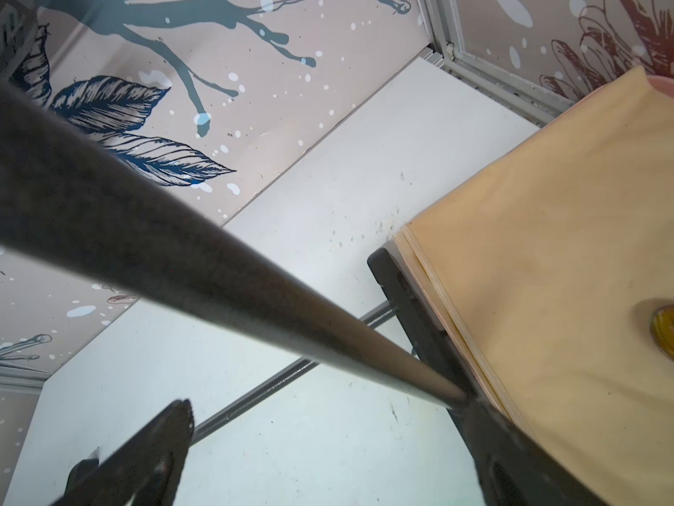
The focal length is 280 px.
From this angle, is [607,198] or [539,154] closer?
[607,198]

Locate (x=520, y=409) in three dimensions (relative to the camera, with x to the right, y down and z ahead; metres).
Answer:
(0.132, 0.106, 0.212)

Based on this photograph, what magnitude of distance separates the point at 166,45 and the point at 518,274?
0.538 m

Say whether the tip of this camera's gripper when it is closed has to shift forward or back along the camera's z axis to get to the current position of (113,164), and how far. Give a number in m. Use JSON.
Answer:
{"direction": "back", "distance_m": 0.058}

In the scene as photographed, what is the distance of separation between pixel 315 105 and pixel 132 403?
23.19 inches

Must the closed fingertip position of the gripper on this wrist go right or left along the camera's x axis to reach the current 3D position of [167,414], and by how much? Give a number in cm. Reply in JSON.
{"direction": "left", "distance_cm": 4.7}

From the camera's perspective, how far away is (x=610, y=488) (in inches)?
7.04

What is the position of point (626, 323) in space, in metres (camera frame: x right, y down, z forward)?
(0.203, 0.046, 0.208)

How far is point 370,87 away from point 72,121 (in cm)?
50.2

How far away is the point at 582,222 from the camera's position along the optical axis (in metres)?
0.245

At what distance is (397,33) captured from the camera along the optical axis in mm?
491

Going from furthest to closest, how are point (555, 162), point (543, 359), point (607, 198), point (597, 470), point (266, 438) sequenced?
1. point (266, 438)
2. point (555, 162)
3. point (607, 198)
4. point (543, 359)
5. point (597, 470)

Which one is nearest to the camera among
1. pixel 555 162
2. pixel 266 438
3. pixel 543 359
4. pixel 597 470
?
pixel 597 470

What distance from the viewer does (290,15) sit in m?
0.438

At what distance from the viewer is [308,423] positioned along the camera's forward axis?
30.2 cm

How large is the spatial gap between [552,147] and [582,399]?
202 mm

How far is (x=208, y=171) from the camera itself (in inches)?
21.56

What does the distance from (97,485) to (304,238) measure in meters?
0.373

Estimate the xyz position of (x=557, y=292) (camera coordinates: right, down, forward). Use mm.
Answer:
(175, 29, 233)

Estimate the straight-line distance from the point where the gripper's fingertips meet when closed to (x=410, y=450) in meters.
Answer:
0.196

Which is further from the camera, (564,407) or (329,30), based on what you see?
(329,30)

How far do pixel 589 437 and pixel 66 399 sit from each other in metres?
0.884

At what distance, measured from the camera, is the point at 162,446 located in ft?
0.260

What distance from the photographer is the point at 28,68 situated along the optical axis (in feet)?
1.234

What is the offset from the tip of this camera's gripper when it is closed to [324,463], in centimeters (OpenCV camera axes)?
(-1.0, 14.1, 18.1)

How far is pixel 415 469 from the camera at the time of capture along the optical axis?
0.785 feet

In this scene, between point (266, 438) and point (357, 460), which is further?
point (266, 438)
